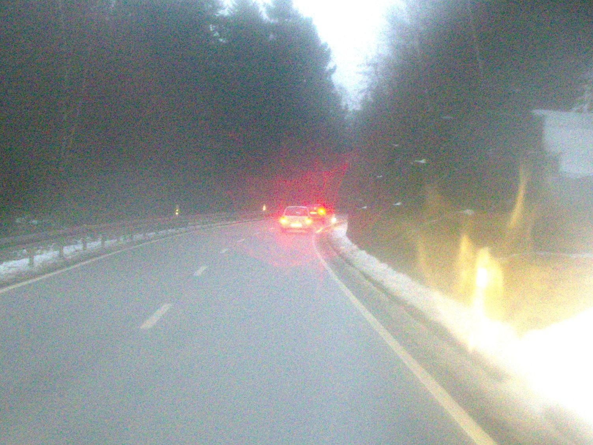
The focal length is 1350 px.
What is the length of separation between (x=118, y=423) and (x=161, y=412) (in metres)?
0.62

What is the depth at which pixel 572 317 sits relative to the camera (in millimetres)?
13781

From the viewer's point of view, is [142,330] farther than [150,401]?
Yes

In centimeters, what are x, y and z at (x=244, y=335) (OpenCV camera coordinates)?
(-61, 133, 1594)

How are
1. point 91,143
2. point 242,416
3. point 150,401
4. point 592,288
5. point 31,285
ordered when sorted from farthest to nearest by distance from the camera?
point 91,143
point 31,285
point 592,288
point 150,401
point 242,416

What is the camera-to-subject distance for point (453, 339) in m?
15.4

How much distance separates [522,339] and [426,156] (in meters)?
19.8

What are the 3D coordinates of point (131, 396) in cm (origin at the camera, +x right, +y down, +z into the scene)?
(-132, 139, 1085)

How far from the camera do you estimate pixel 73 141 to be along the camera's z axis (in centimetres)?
5143

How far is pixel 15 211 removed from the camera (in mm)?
47268

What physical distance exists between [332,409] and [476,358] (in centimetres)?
466

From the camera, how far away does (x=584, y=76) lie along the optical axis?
3724 cm

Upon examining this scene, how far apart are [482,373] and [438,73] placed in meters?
41.6

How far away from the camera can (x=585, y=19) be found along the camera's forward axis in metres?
37.2

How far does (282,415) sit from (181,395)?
1330 mm

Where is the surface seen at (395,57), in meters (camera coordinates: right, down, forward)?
(4.09, -6.81, 55.92)

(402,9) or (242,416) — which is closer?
(242,416)

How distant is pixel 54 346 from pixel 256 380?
3.63 meters

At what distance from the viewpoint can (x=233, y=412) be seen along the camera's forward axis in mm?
10004

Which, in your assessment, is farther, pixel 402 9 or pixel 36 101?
pixel 402 9

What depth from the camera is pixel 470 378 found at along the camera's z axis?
40.5ft

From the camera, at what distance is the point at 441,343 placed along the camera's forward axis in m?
15.0

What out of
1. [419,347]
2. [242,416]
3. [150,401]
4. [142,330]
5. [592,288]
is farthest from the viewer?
[142,330]
